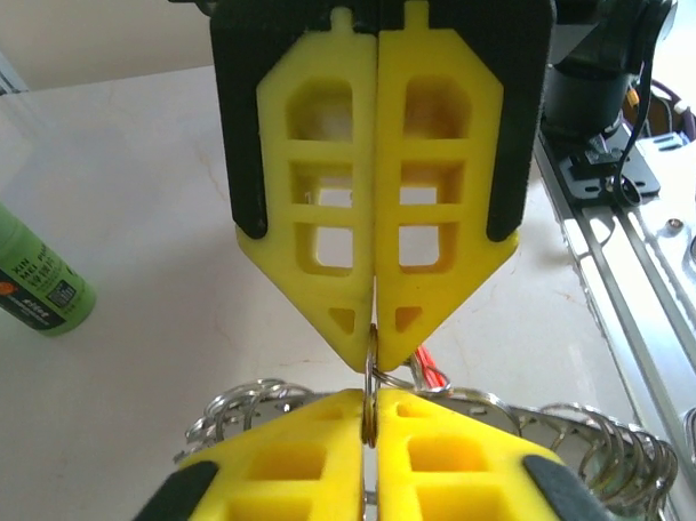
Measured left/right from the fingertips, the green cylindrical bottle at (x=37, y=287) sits 23cm to the left.
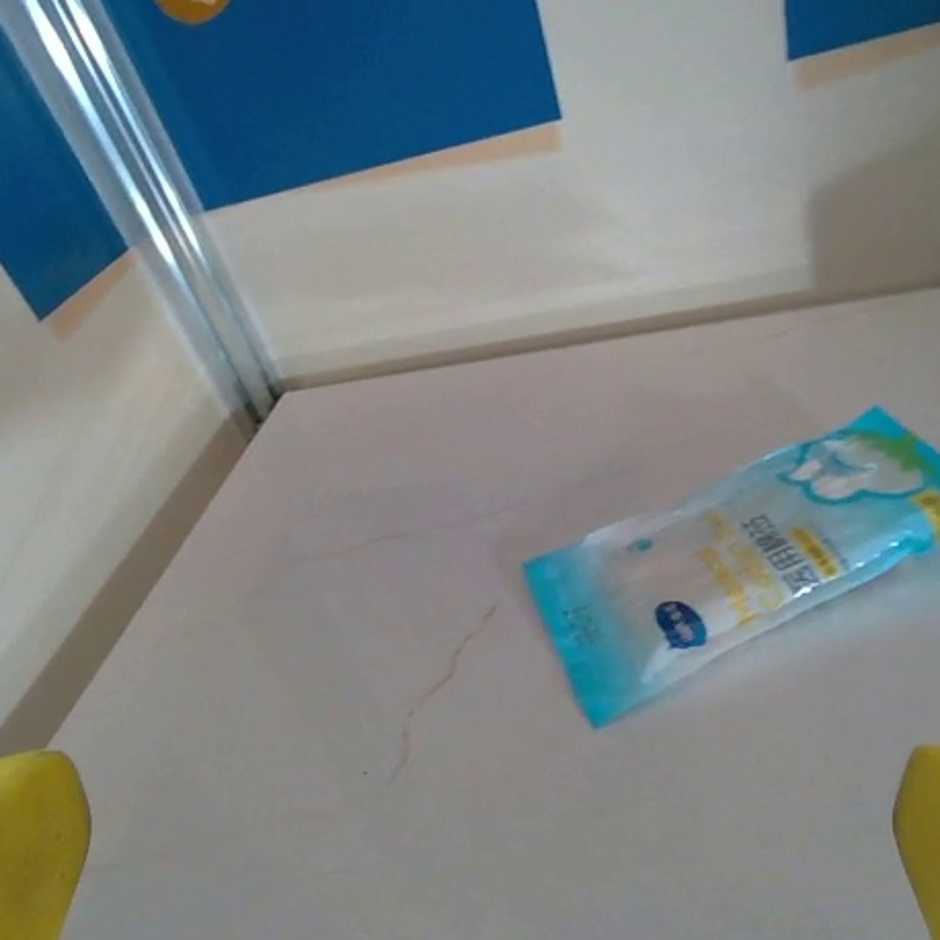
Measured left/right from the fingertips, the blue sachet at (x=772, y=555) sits 11cm to the right.
